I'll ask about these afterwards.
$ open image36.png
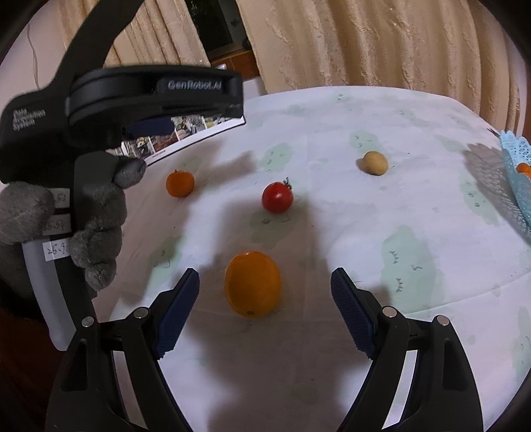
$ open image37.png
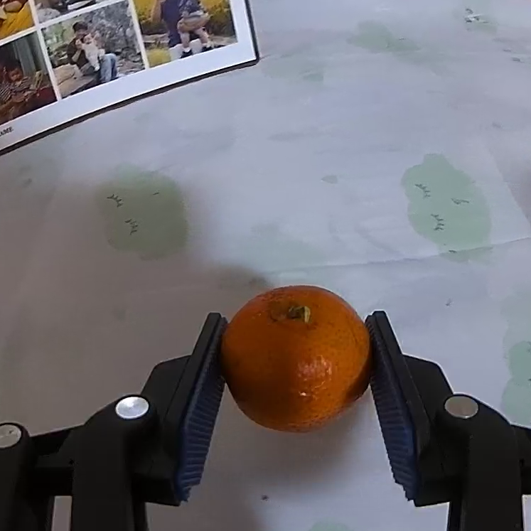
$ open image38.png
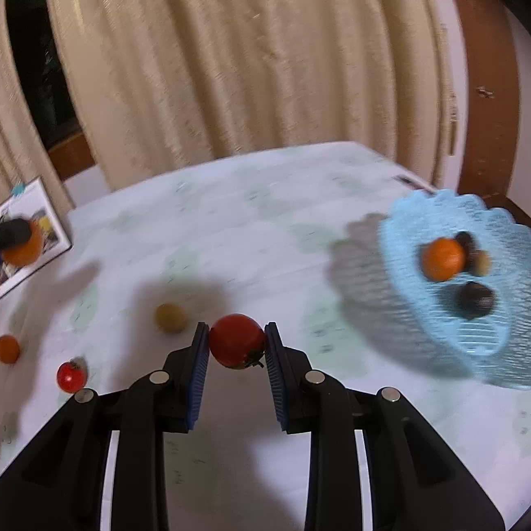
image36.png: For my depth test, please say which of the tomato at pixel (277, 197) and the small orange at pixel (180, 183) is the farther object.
The small orange is the farther one.
